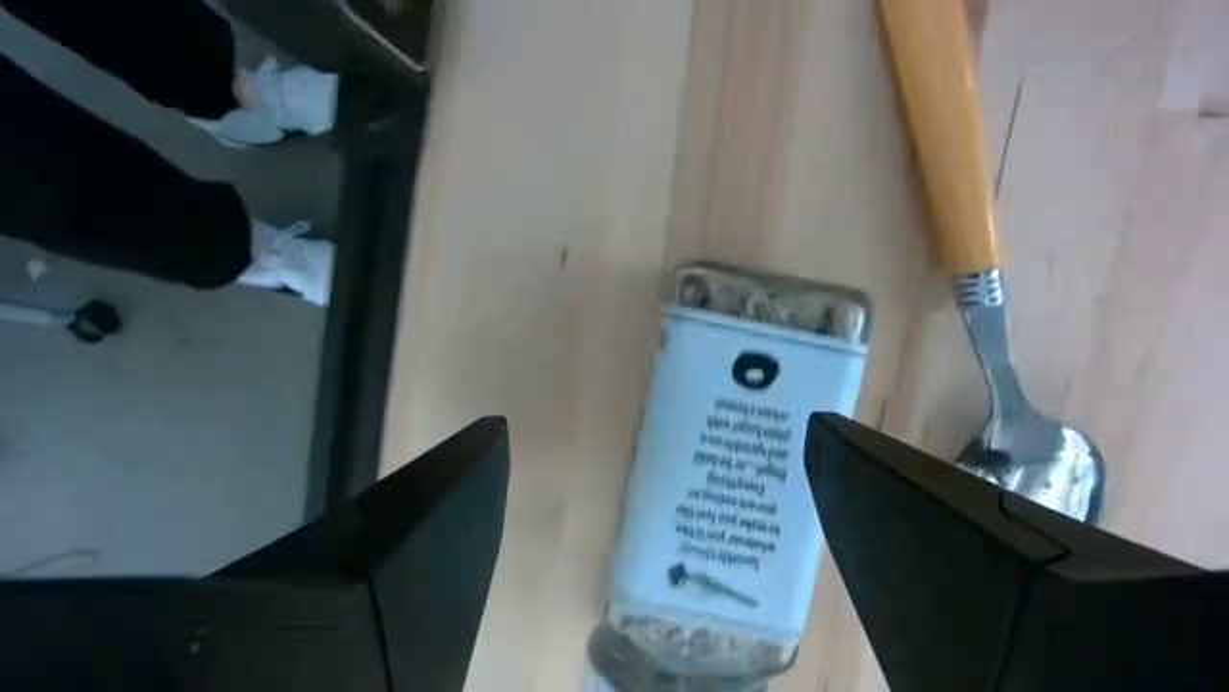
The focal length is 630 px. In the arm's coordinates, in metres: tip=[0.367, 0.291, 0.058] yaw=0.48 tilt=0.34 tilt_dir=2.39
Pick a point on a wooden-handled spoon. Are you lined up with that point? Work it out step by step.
Wooden-handled spoon: pixel (945, 154)
Spot straight below the gripper: (674, 428)
Error right in the picture ~ 0.066 m
Error up in the picture ~ 0.064 m
Picture right, in the arm's axes = (cos(yaw), sin(yaw)) = (cos(0.48), sin(0.48)) = (0.887, 0.462)
Picture up, in the arm's axes = (-sin(yaw), cos(yaw)) = (-0.462, 0.887)
Move = error right * picture right + error up * picture up = 0.066 * (0.887, 0.462) + 0.064 * (-0.462, 0.887) = (0.029, 0.087) m
Target = tip + move = (0.367, 0.291) + (0.029, 0.087) = (0.396, 0.378) m
Distance to move = sqrt(0.029**2 + 0.087**2) = 0.092 m
Lined up (within 0.02 m)? 0.092 >= 0.02, so no
